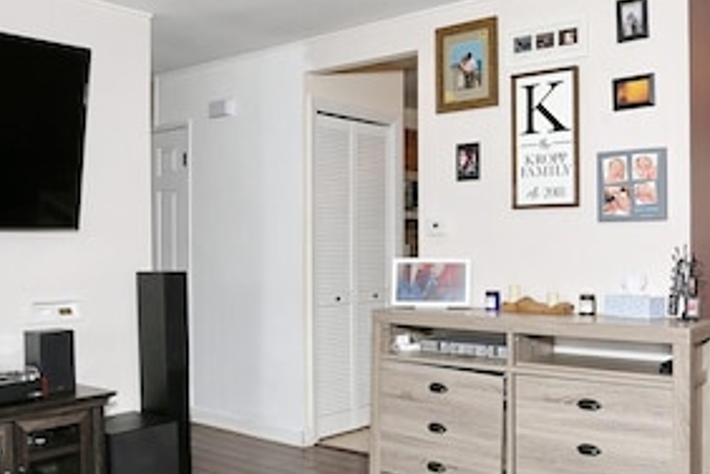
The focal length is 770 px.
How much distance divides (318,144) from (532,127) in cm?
153

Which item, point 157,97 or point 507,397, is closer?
point 507,397

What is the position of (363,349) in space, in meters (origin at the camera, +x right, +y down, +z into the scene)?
(0.07, 0.76, 5.21)

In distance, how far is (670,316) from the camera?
3.25m

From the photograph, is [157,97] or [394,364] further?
[157,97]

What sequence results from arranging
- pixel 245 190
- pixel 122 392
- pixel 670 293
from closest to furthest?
pixel 670 293 < pixel 122 392 < pixel 245 190

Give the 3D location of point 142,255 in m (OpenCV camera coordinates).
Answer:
(-1.15, 0.11, 4.27)

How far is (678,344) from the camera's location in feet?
9.50

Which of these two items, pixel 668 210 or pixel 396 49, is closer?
pixel 668 210

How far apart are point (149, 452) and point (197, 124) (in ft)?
8.13

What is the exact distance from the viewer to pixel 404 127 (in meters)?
5.58

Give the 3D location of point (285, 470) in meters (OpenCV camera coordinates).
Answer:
(-0.38, 1.29, 4.26)

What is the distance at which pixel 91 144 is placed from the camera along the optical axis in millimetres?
4045

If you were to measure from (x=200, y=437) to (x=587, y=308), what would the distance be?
2.76m

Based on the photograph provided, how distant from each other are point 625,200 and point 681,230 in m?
0.28

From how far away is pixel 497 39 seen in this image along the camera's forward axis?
396 centimetres

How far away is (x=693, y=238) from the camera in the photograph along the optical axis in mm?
3378

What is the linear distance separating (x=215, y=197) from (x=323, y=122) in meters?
0.95

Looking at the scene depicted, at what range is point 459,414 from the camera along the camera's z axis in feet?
11.6

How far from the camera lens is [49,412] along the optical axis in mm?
3435

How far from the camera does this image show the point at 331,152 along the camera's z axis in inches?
195

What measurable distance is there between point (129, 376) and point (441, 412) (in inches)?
67.8

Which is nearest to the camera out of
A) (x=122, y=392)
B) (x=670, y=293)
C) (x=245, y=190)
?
(x=670, y=293)
